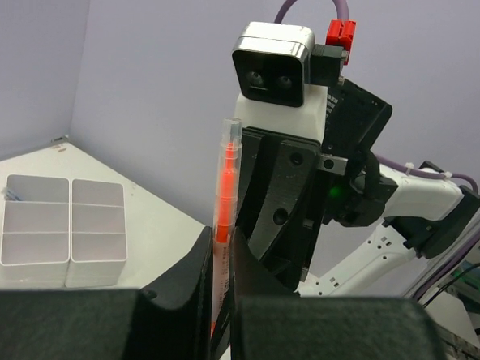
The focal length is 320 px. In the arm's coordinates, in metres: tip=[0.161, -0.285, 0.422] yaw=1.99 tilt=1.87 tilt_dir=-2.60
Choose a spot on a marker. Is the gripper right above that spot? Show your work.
Marker: pixel (227, 195)
Where the gripper would land: (220, 249)
Offset right in the picture ≈ -0.008 m, after correcting for the viewing angle (in raw pixels, the point is right of the landing spot)
Offset up in the picture ≈ 0.000 m
Picture right, in the arm's axes = (cos(yaw), sin(yaw)) = (cos(1.99), sin(1.99)) = (-0.407, 0.913)
Picture up, in the arm's axes = (-sin(yaw), cos(yaw)) = (-0.913, -0.407)
Move = offset right · picture right + offset up · picture up = -0.008 · (-0.407, 0.913) + 0.000 · (-0.913, -0.407) = (0.003, -0.007) m
Goal = tip + move = (0.161, -0.285) + (0.003, -0.007) = (0.164, -0.292) m
Distance to move = √(0.003² + (-0.007)²) = 0.008 m
Lined up (within 0.02 m)? 0.008 < 0.02, so yes
